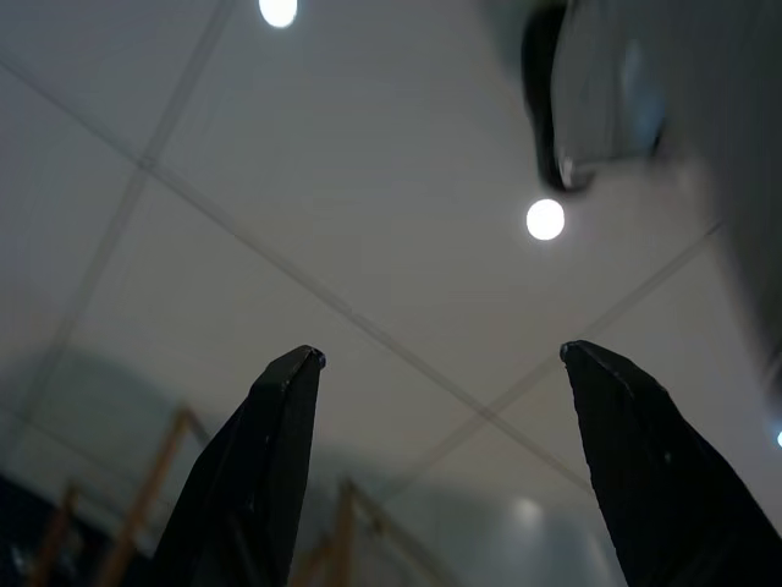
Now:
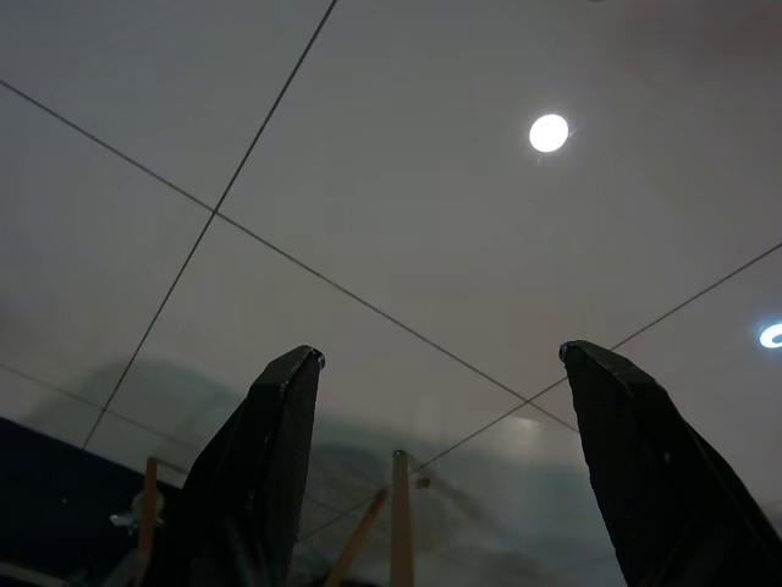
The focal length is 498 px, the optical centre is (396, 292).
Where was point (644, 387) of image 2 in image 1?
on the gripper
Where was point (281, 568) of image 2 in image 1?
on the gripper
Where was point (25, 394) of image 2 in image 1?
out of view
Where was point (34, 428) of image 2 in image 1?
out of view
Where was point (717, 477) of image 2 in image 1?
on the gripper
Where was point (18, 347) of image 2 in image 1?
out of view
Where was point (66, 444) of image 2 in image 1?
out of view
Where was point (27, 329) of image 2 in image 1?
out of view
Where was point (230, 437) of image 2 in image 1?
on the gripper
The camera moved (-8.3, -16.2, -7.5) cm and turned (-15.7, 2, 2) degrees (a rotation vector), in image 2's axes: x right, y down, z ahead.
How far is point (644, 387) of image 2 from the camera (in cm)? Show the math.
In image 1: it moves with the camera, so can't triangulate
Depth by eye: about 8.4 cm
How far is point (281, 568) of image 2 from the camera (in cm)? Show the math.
In image 1: it moves with the camera, so can't triangulate
Depth by eye: about 7.8 cm
